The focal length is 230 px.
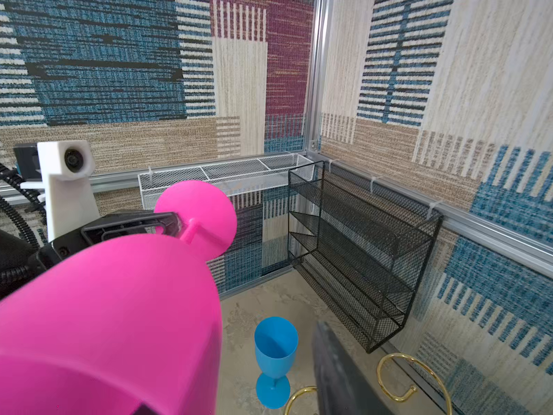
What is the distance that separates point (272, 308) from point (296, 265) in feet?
0.48

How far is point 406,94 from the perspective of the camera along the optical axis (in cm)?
48.0

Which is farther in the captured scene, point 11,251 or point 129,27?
point 129,27

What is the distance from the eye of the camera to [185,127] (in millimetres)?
542

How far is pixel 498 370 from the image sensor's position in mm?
460

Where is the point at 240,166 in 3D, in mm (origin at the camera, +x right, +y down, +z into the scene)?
(-97, -102, 615)

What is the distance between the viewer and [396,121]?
1.674 ft

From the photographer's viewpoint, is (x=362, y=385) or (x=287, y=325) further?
(x=287, y=325)

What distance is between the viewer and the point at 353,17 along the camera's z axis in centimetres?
54.3

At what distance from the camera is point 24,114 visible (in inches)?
15.25

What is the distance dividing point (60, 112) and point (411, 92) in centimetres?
67.1

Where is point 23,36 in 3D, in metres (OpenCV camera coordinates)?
(-0.412, -0.260, 0.353)

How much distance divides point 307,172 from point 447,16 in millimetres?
389

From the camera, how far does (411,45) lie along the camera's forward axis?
452 millimetres

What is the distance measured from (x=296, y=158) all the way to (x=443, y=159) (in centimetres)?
36.4

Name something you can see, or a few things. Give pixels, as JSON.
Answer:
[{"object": "pink wine glass", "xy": [96, 323]}]

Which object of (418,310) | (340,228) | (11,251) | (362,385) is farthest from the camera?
(340,228)

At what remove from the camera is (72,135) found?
434 millimetres
